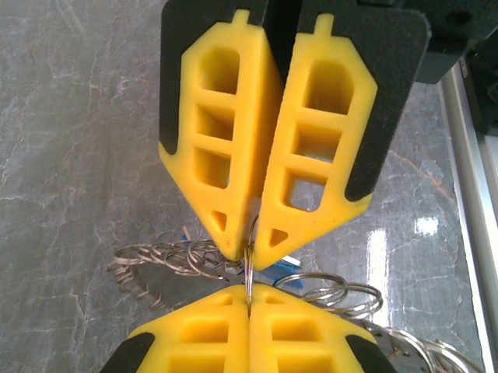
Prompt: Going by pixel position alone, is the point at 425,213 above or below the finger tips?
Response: Above

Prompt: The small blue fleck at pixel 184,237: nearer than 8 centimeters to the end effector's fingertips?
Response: Nope

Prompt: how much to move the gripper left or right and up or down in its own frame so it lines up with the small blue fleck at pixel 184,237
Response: 5.1 centimeters to the left; 6.8 centimeters down

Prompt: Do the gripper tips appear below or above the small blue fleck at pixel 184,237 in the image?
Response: Below

